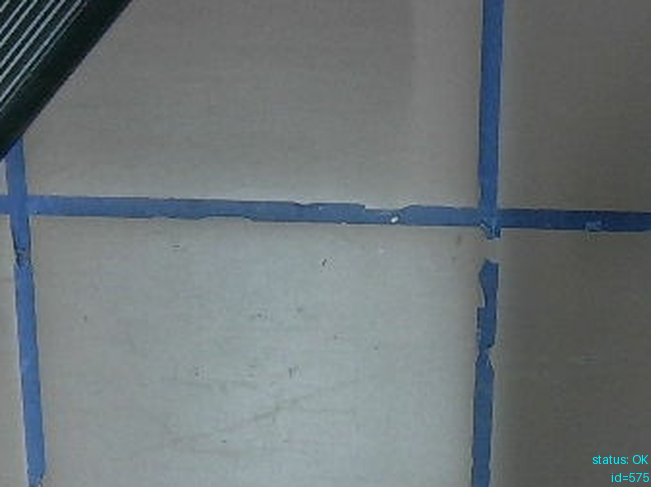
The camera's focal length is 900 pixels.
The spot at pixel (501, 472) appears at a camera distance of 46.2 cm.
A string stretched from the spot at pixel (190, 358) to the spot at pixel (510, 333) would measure 16.8 cm.
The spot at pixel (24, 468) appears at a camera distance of 50.1 cm.
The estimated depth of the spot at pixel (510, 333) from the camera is 45.2 cm.
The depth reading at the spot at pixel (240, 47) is 45.5 cm.
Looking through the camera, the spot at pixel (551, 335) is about 44.9 cm away.
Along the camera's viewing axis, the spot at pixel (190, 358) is 47.9 cm out.
